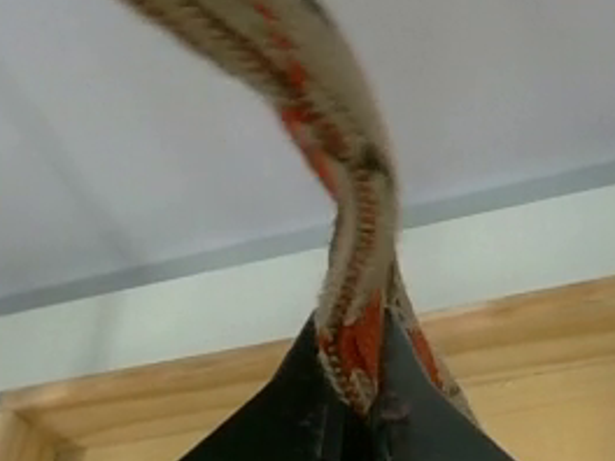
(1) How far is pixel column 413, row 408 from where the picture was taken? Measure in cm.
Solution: 10.1
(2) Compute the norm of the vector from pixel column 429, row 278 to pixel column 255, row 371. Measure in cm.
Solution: 12.4
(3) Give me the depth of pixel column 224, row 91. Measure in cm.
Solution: 54.8
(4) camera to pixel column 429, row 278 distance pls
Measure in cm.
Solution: 53.4
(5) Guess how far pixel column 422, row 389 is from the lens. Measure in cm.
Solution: 10.7
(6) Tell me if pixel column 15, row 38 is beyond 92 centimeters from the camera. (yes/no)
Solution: No.
